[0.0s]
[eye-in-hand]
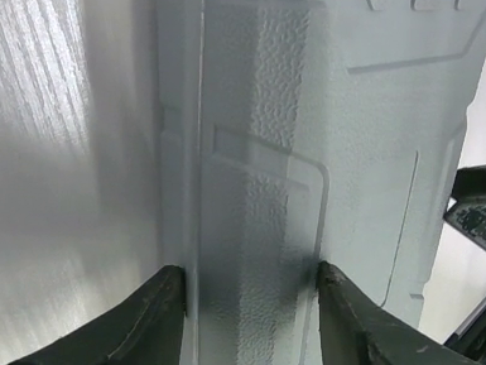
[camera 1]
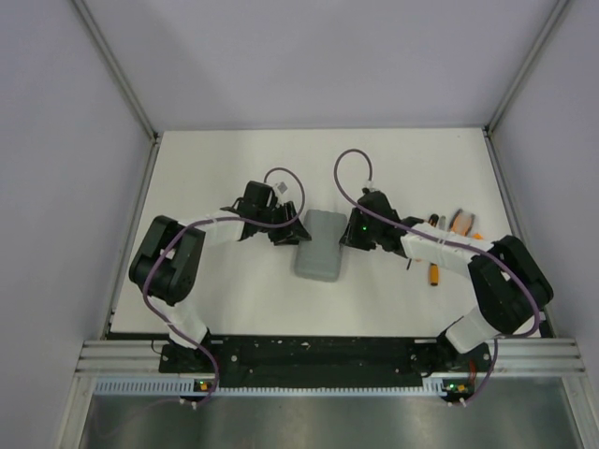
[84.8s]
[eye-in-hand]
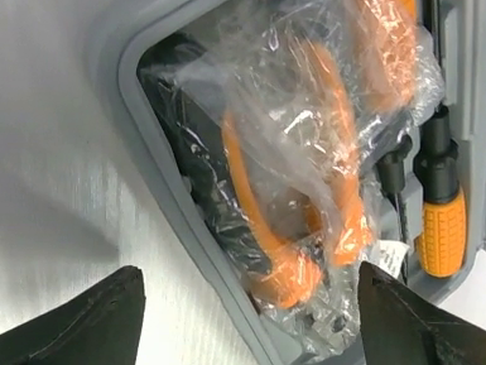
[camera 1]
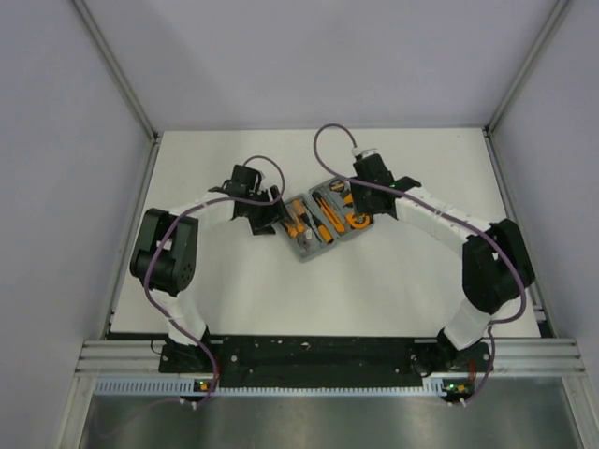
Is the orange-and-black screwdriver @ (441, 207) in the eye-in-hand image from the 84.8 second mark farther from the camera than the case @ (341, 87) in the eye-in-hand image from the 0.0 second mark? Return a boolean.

true

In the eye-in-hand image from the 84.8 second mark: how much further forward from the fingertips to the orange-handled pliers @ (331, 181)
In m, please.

0.021m

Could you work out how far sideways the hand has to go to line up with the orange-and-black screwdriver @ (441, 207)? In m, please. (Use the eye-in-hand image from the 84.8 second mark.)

0.079m to the right

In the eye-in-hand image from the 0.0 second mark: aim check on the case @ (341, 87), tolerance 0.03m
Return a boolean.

false

